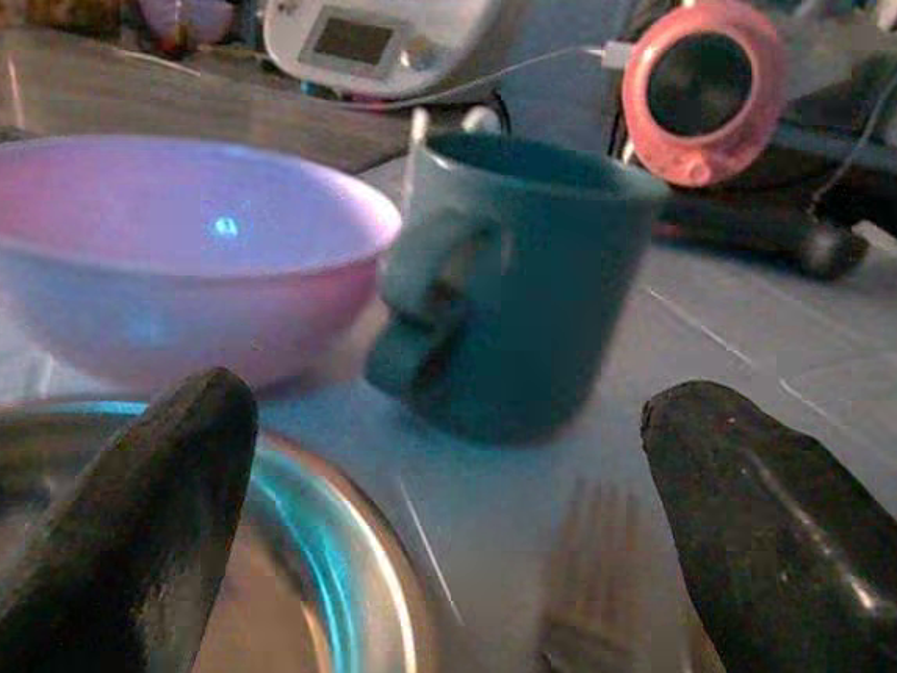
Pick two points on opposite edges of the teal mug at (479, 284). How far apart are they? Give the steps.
Physical size ≈ 7.2 cm
Edges: (385, 262), (617, 317)
Size in the image = sqrt((617 - 385)^2 + (317 - 262)^2) = 238 px
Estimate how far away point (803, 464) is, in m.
0.070
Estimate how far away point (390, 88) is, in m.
0.703
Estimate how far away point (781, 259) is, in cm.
45.5
